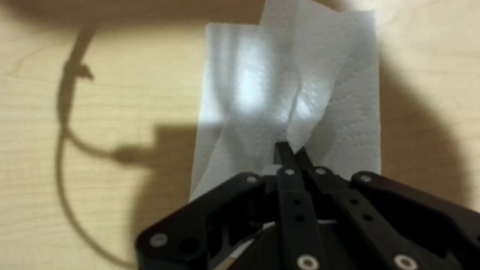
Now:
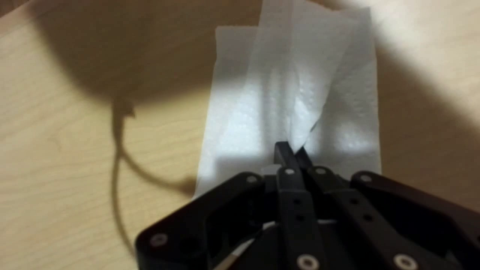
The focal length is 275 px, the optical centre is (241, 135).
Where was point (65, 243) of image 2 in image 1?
out of view
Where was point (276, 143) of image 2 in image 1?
moved
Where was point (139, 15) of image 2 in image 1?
out of view
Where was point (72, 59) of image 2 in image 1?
out of view
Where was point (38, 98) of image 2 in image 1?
out of view
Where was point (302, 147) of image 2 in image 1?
moved
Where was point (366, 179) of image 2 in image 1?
on the gripper
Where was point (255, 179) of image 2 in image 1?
on the gripper
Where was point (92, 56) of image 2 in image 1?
out of view
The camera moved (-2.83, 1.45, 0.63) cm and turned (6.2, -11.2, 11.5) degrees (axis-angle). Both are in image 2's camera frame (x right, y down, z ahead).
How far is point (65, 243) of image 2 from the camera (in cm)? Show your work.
Same point in image 1: out of view, so can't triangulate
Depth ≈ 23.3 cm
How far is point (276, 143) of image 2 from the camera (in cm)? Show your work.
Same point in image 1: it moved, so can't triangulate
Depth ≈ 16.9 cm
